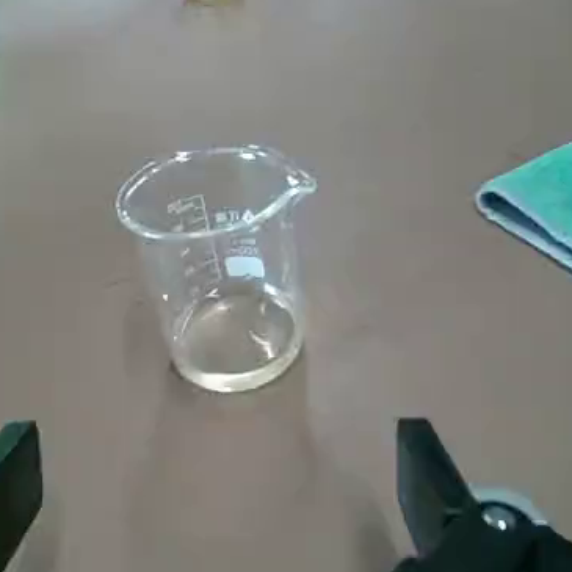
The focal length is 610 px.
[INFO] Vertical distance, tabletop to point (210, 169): 0.063 meters
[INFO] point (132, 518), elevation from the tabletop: 0.000 meters
